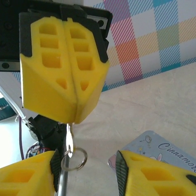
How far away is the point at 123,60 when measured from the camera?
0.733 m

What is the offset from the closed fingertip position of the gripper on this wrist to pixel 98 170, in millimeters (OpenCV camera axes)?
(6, 156, 330)

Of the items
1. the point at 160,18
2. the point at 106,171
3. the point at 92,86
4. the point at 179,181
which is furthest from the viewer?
the point at 160,18

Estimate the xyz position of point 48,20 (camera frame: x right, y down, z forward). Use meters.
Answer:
(-0.031, -0.048, 0.096)

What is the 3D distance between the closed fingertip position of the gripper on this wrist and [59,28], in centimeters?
8.0

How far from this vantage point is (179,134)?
440 mm

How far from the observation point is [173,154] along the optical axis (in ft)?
1.048

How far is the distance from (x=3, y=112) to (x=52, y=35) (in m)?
0.877

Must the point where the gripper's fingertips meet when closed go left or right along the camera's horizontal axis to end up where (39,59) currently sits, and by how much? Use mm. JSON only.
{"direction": "left", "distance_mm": 24}

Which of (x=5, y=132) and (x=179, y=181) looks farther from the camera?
(x=5, y=132)

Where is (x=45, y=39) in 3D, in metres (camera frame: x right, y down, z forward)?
(-0.030, -0.033, 0.088)

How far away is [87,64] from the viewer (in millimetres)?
95

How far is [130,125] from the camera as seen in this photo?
518mm

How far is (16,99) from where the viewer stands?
414mm

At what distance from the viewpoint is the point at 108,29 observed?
0.151m

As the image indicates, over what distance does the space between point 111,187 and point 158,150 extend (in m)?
0.145

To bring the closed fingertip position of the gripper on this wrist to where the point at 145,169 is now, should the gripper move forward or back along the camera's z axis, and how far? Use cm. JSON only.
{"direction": "back", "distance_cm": 2.0}

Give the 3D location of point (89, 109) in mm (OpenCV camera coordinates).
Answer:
(-5, 7, 91)

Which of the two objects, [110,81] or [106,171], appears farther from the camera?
[110,81]

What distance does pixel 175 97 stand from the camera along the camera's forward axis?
559mm

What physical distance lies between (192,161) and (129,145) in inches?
4.67

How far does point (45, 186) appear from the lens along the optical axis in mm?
65

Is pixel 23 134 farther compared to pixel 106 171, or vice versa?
pixel 23 134

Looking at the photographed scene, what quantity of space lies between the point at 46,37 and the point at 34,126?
1.311 ft

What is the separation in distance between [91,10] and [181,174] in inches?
5.20

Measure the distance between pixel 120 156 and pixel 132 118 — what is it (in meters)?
0.470

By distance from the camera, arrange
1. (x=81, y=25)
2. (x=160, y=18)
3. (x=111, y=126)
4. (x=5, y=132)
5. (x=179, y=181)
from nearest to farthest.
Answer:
1. (x=179, y=181)
2. (x=81, y=25)
3. (x=111, y=126)
4. (x=160, y=18)
5. (x=5, y=132)
